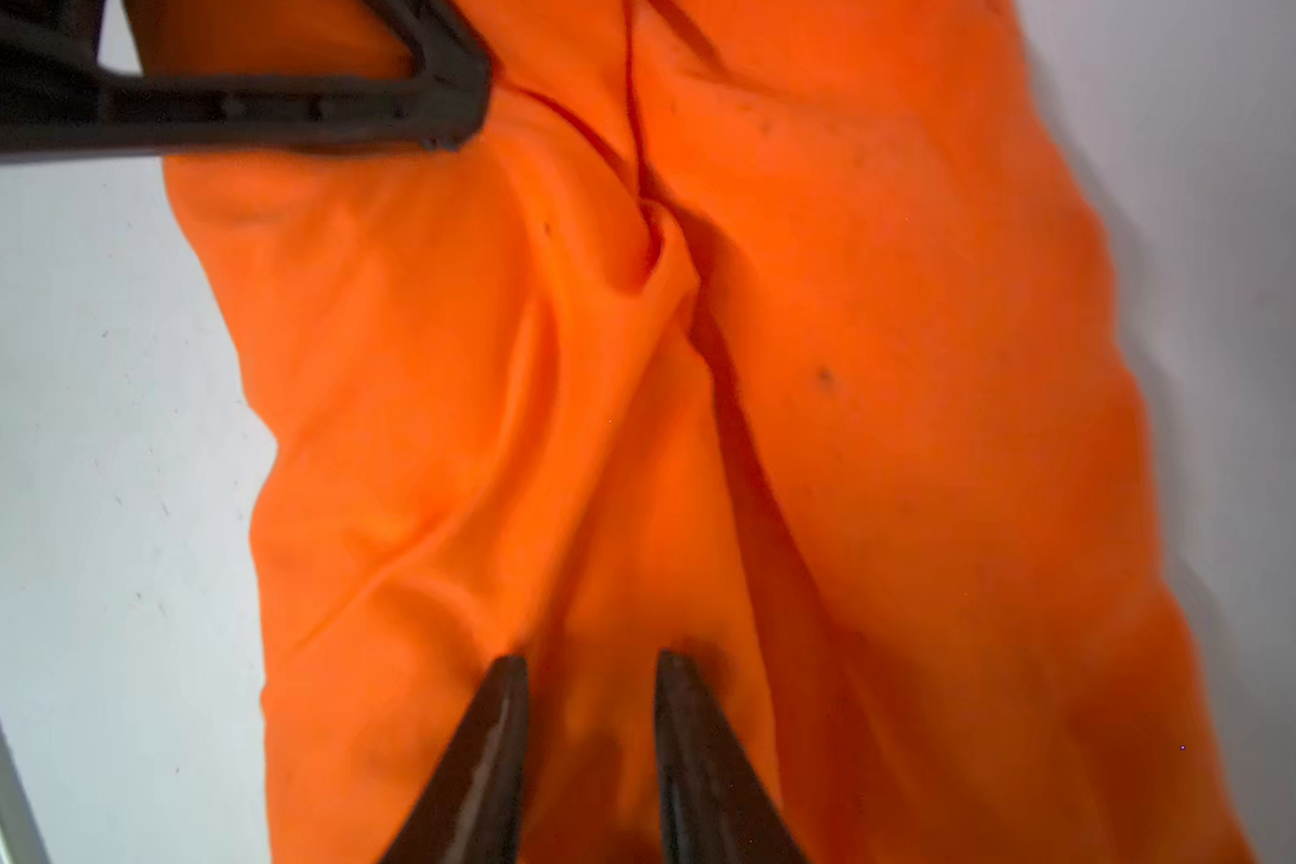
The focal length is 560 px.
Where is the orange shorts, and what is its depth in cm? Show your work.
Location: (857, 393)
Opposite edges: (241, 373), (1130, 373)
Span in the image = 1130 - 241 = 889 px
Physical span: about 16.2 cm
Depth = focal length * physical span / span in the image = 560 * 16.2 / 889 = 10.2 cm
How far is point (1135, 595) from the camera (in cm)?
9.2
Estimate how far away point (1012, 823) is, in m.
0.091
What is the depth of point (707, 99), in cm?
10.4
